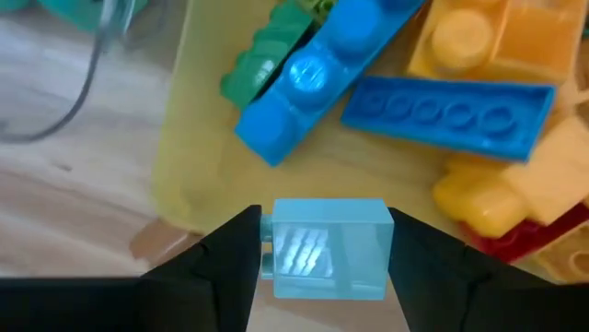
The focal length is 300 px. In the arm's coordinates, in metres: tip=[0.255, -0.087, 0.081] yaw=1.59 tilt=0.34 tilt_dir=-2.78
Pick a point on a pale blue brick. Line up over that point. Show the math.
Pale blue brick: pixel (329, 249)
Where the gripper would land: (323, 218)
Offset right in the image ≈ 0.002 m
Offset up in the image ≈ -0.006 m
Image right, in the arm's axes = (cos(yaw), sin(yaw)) = (cos(1.59), sin(1.59)) = (-0.019, 1.000)
Image up, in the arm's axes = (-sin(yaw), cos(yaw)) = (-1.000, -0.019)
Move = offset right × image right + offset up × image up = 0.002 × (-0.019, 1.000) + (-0.006) × (-1.000, -0.019) = (0.006, 0.002) m
Goal = tip + move = (0.255, -0.087) + (0.006, 0.002) = (0.261, -0.085) m
Length of the move = √(0.006² + 0.002²) = 0.006 m
Lined up to begin with (within 0.02 m)? 0.006 < 0.02, so yes
